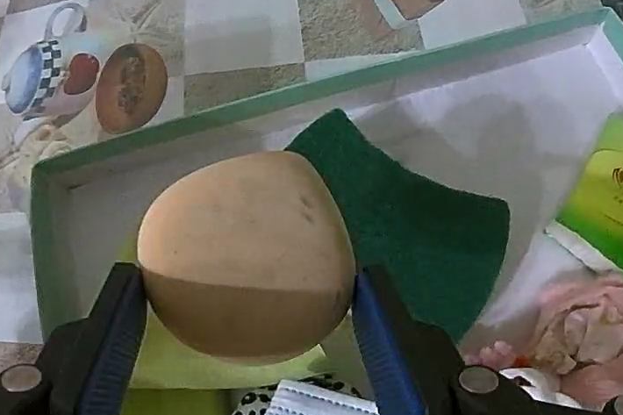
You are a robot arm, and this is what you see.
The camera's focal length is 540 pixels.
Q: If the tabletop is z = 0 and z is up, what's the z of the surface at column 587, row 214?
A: 2.4 cm.
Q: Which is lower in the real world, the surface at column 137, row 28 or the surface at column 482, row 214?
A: The surface at column 137, row 28.
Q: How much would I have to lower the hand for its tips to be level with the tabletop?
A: 9.2 cm.
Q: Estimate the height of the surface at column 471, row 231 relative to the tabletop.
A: 3.1 cm.
